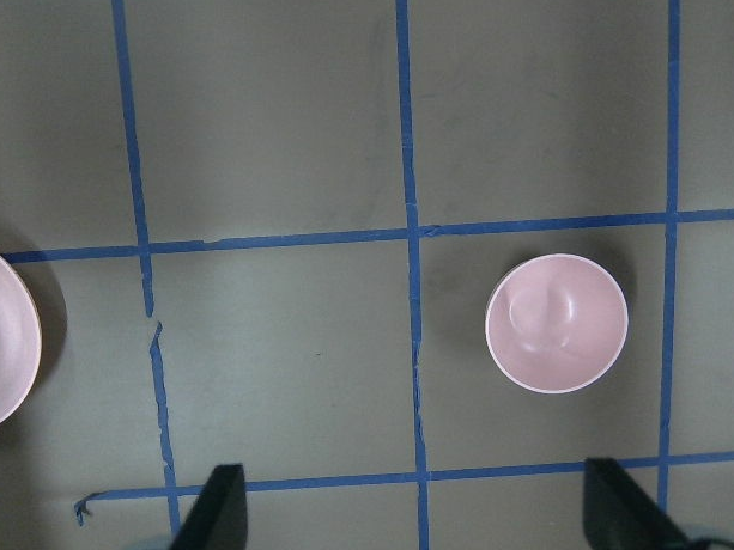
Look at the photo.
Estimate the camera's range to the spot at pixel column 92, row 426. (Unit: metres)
0.528m
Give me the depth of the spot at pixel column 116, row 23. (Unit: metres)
0.470m
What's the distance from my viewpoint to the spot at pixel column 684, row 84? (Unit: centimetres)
48.3cm
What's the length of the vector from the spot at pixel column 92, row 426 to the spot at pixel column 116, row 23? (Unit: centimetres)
36.5cm
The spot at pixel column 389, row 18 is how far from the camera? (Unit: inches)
18.6in
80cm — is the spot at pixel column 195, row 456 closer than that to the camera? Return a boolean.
true
